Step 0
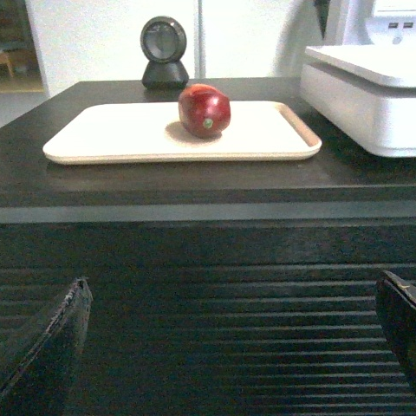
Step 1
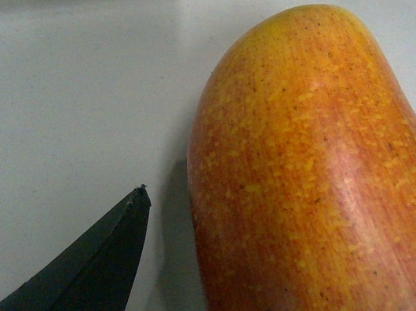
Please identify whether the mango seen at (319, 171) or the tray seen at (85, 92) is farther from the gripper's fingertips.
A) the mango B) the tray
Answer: B)
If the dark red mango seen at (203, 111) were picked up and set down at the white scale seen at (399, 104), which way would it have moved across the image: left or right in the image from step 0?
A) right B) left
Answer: A)
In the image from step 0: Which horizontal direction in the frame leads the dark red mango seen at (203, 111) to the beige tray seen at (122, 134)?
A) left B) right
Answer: A)
